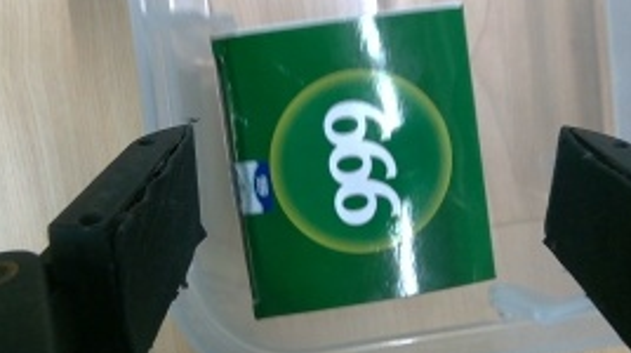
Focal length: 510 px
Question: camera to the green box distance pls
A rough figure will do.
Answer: about 15 cm

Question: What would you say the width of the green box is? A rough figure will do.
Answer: about 7 cm

